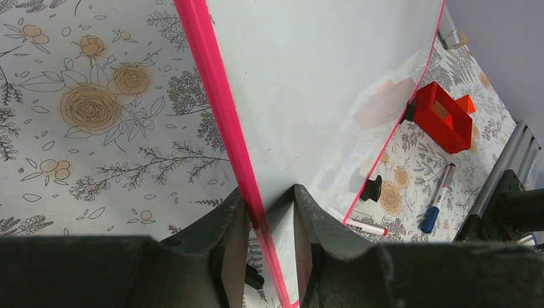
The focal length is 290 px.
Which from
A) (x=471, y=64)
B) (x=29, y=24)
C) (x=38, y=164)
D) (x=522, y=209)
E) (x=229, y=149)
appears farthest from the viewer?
(x=471, y=64)

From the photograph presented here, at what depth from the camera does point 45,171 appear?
193 millimetres

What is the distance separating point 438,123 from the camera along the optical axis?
0.41 m

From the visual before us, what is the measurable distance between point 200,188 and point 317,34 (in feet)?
0.54

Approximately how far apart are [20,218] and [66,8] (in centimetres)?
16.9

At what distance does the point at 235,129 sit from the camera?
91 millimetres

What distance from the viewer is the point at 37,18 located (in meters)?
0.22

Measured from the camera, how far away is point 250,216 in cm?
12.1

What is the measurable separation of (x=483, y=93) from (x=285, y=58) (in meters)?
0.66

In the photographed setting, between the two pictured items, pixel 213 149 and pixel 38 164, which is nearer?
pixel 38 164

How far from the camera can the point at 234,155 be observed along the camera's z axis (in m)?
0.10

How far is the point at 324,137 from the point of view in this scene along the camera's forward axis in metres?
0.16

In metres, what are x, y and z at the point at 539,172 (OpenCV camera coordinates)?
(0.571, 0.040, 0.598)

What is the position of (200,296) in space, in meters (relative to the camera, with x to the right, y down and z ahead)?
(-0.014, 0.028, 0.057)

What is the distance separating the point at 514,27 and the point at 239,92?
0.76 m

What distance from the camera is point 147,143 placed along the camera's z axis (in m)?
0.23

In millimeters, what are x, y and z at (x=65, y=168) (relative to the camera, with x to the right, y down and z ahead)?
(-145, 10, 199)

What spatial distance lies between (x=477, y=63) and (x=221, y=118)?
0.77m

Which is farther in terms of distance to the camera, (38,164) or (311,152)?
(38,164)

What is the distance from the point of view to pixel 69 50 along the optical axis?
0.23 meters

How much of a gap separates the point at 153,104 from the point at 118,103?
27 millimetres

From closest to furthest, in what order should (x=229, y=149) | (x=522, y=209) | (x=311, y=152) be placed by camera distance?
(x=229, y=149), (x=311, y=152), (x=522, y=209)

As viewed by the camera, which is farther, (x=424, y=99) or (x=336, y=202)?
(x=424, y=99)
